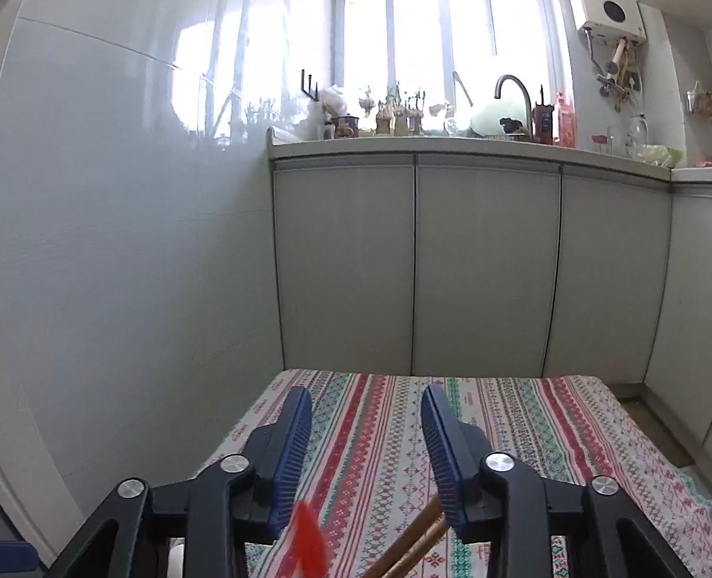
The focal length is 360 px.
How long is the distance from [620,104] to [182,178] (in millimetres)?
1748

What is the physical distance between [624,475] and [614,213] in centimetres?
79.9

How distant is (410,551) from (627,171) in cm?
109.3

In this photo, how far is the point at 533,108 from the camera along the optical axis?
1.266 meters

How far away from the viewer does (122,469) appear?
0.434 m

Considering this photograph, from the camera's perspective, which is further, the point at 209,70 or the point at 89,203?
the point at 209,70

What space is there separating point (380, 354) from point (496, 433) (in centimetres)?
63.5

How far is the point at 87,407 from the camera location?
38.6 centimetres

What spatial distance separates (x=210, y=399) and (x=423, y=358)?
60.6cm

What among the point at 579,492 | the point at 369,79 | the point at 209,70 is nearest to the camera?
the point at 579,492

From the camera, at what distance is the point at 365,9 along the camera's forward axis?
1.430m

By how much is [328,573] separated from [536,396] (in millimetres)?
427

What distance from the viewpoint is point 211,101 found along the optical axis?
2.141 feet

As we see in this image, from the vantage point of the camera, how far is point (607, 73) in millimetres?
1099

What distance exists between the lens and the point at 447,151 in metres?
0.875

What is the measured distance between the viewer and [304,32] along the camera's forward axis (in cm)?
110.0

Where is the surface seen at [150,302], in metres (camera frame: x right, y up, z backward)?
(-0.349, -0.020, -0.540)

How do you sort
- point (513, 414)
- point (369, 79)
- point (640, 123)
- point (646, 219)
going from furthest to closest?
point (369, 79) > point (640, 123) > point (646, 219) > point (513, 414)

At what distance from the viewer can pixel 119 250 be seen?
0.463 m

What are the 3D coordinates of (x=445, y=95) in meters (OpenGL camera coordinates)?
(0.402, 0.890, -1.443)

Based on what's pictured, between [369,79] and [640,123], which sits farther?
[369,79]

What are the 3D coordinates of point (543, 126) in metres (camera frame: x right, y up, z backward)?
(0.803, 0.718, -1.294)

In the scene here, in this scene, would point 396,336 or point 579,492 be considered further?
point 396,336
